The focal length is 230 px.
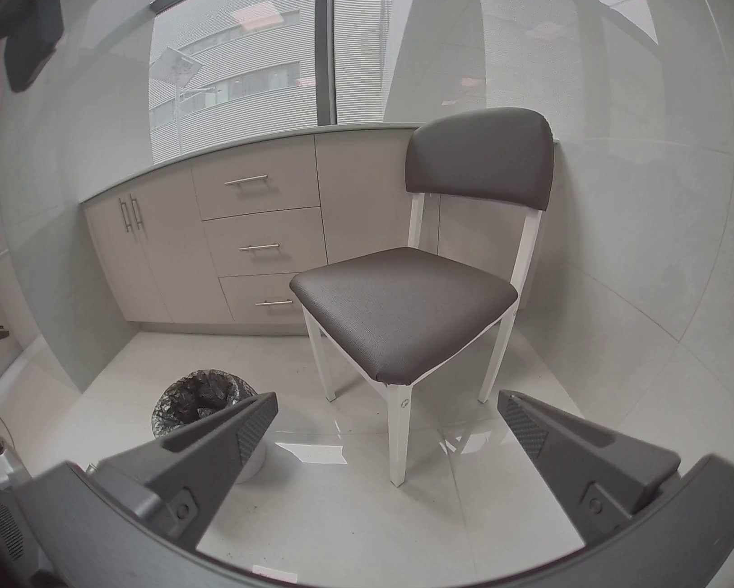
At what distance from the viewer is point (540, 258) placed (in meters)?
0.750

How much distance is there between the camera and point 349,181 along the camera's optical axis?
2.144 ft

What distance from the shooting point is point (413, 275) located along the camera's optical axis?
0.480 m

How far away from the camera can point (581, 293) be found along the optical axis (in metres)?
0.559

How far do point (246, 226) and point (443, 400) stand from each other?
2.848ft

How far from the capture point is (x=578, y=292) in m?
0.570

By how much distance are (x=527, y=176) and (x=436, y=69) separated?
0.983 metres

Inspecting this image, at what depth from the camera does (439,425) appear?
624 mm

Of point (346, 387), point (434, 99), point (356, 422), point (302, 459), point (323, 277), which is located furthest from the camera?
point (434, 99)

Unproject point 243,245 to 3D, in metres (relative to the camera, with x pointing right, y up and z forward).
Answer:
(-0.438, 0.166, 0.762)

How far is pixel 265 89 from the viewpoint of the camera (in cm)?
84.7

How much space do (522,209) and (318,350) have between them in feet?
2.593

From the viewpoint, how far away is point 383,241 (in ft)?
2.460

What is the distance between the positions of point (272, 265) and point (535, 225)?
31.18 inches

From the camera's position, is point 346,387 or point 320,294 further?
point 346,387

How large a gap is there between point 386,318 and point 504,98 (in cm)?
115.1

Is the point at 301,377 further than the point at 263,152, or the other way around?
the point at 301,377

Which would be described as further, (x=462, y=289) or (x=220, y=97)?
(x=220, y=97)

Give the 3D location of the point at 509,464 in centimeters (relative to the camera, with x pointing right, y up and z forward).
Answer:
(37.0, -46.4, 48.0)

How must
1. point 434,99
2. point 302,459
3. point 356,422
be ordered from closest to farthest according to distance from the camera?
point 302,459
point 356,422
point 434,99

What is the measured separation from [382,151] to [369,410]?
0.783 meters

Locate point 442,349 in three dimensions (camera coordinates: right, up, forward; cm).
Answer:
(9.8, -7.3, 29.3)

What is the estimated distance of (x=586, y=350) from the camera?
542mm
